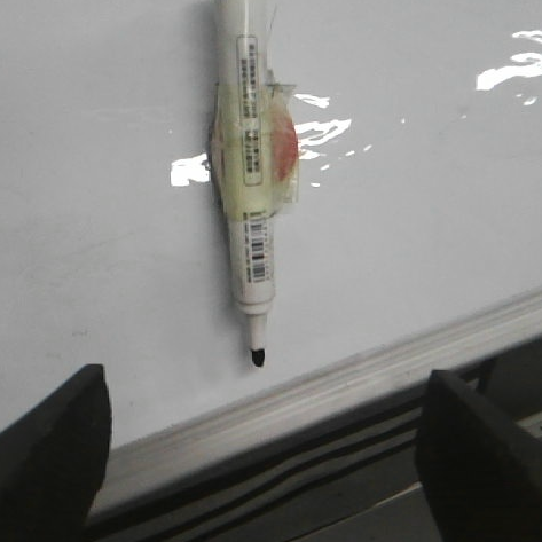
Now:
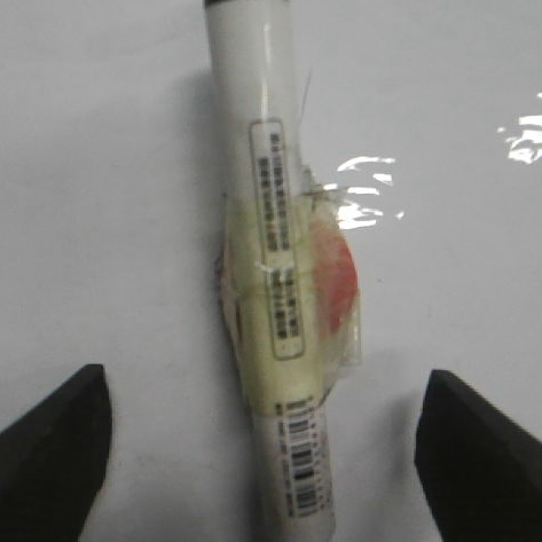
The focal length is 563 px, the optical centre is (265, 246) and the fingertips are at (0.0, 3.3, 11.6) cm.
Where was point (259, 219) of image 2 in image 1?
[239, 97]
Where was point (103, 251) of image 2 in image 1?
[134, 116]
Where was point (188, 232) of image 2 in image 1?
[191, 109]
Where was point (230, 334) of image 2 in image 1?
[216, 175]
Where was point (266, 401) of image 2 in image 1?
[238, 211]
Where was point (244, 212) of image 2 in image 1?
[230, 92]
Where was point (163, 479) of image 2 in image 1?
[168, 269]
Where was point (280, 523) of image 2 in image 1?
[242, 286]
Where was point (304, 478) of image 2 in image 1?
[258, 259]
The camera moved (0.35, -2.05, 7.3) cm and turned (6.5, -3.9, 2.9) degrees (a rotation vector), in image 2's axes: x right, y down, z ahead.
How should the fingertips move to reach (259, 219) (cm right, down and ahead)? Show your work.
Same point in image 1: (239, 97)
Lens distortion: small
Corrected for the turn = (239, 97) rotated by (-6.5, 3.9, -2.9) degrees = (272, 164)
Disparity in y = 164 − 219 = -55 px
Pixels from centre = 164 − 246 = -82 px
Depth = (focal length × move down − pixels from centre × move ahead) / disparity = (563 × (-2.05) − (-82) × 7.3) / (-55) = (-1154.15 − (-598.6)) / (-55) = -555.55 / (-55) = 10.1 cm
Right of the camera = (x − centre x) × depth / focal length = (259 − 265) × 10.1 / 563 = -0.1 cm
Down from the camera = (y − centre y) × depth / focal length = (219 − 246) × 10.1 / 563 = -0.5 cm
From the fingertips = (right, down, depth) − fingertips = (-0.1, -0.5, 10.1) − (0.0, 3.3, 11.6) = (-0.1, -3.8, -1.5) cm
Between the fingers? no
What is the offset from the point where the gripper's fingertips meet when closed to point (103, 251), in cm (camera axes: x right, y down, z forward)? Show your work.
Same point in image 1: (134, 116)
Lens distortion: small
Corrected for the turn = (134, 116) rotated by (-6.5, 3.9, -2.9) degrees = (171, 189)
Disparity in x = 171 − 103 = 68 px
Pixels from centre = 171 − 265 = -94 px
Depth = (focal length × move right − pixels from centre × move ahead) / disparity = (563 × 0.35 − (-94) × 7.3) / 68 = (197.05 − (-686.2)) / 68 = 883.25 / 68 = 13.0 cm
Right of the camera = (x − centre x) × depth / focal length = (103 − 265) × 13.0 / 563 = -3.7 cm
Down from the camera = (y − centre y) × depth / focal length = (251 − 246) × 13.0 / 563 = 0.1 cm
From the fingertips = (right, down, depth) − fingertips = (-3.7, 0.1, 13.0) − (0.0, 3.3, 11.6) = (-3.7, -3.2, 1.4) cm
Between the fingers? no
